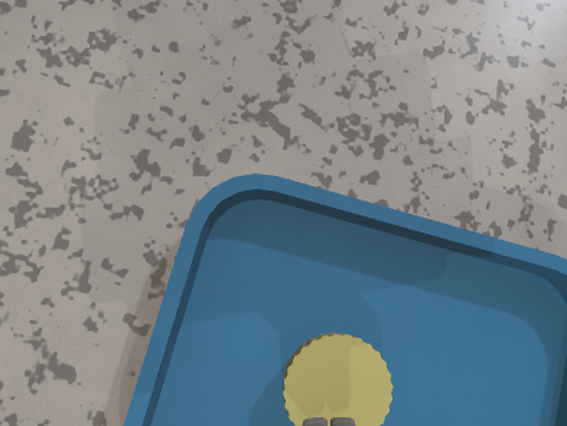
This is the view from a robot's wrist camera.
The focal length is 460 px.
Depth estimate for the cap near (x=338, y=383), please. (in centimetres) 13
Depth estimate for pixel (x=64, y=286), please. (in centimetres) 15
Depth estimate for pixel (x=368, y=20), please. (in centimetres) 18
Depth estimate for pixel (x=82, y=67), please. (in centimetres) 17
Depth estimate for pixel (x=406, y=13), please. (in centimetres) 18
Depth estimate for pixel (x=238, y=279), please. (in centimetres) 15
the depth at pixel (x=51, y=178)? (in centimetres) 16
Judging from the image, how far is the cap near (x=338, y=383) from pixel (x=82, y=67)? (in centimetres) 14
